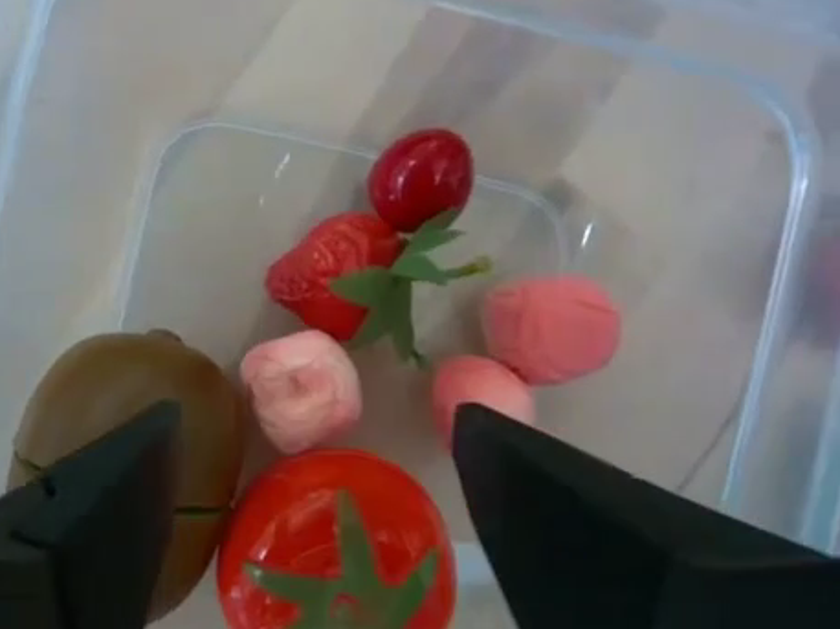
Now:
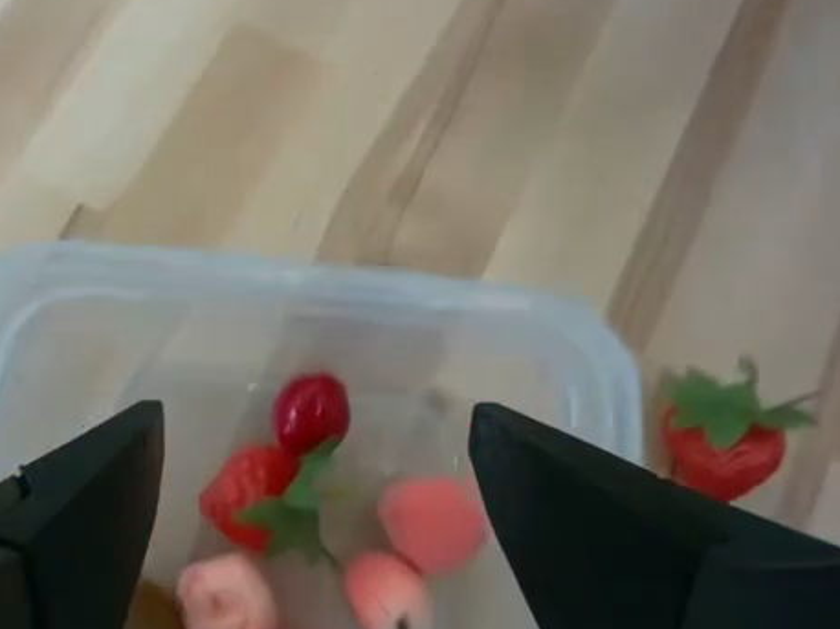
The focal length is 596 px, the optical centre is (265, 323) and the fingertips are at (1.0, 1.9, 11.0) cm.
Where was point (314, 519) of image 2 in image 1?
[407, 309]
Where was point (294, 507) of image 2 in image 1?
[404, 280]
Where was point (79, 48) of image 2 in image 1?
out of view
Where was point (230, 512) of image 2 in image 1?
[316, 285]
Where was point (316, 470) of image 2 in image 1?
[430, 243]
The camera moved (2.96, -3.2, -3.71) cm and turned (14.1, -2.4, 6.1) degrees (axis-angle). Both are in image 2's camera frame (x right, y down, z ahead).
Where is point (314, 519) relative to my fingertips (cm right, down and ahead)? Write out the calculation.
Match in image 1: (407, 309)
Lens distortion: small
Corrected for the turn = (407, 309) rotated by (-14.1, 2.4, -6.1) degrees = (443, 441)
Parallax in x = 443 - 314 = 129 px
Pixels from centre = 443 - 265 = 178 px
Depth = (focal length * move right - pixels from centre * move ahead) / parallax = (596 * 2.96 - 178 * (-3.71)) / 129 = (1764.16 - (-660.38)) / 129 = 2424.54 / 129 = 18.8 cm
Right of the camera = (x - centre x) * depth / focal length = (314 - 265) * 18.8 / 596 = 1.5 cm
Down from the camera = (y - centre y) * depth / focal length = (519 - 323) * 18.8 / 596 = 6.2 cm
Offset = (right, down, depth) - fingertips = (1.5, 6.2, 18.8) - (1.0, 1.9, 11.0) = (0.5, 4.3, 7.8) cm
Would closing now pinch that exact spot? no
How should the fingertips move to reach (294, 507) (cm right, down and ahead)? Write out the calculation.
Match in image 1: (404, 280)
Lens distortion: small
Corrected for the turn = (404, 280) rotated by (-14.1, 2.4, -6.1) degrees = (435, 412)
Parallax in x = 435 - 294 = 141 px
Pixels from centre = 435 - 265 = 170 px
Depth = (focal length * move right - pixels from centre * move ahead) / parallax = (596 * 2.96 - 170 * (-3.71)) / 141 = (1764.16 - (-630.7)) / 141 = 2394.86 / 141 = 17.0 cm
Right of the camera = (x - centre x) * depth / focal length = (294 - 265) * 17.0 / 596 = 0.8 cm
Down from the camera = (y - centre y) * depth / focal length = (507 - 323) * 17.0 / 596 = 5.2 cm
Offset = (right, down, depth) - fingertips = (0.8, 5.2, 17.0) - (1.0, 1.9, 11.0) = (-0.2, 3.3, 6.0) cm
Would closing now pinch that exact spot? no
